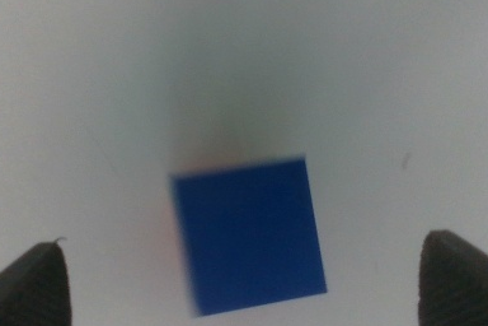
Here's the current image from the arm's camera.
### Robot, how far are your fingertips from the blue cube at pixel (249, 232)? Tell me briefly.
My estimate: 10.0 cm.

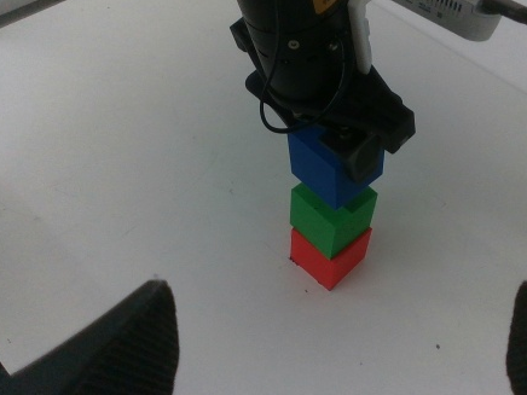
### Robot, how far are your fingertips from the blue cube at pixel (333, 167)? Tell me briefly.
My estimate: 25.5 cm.

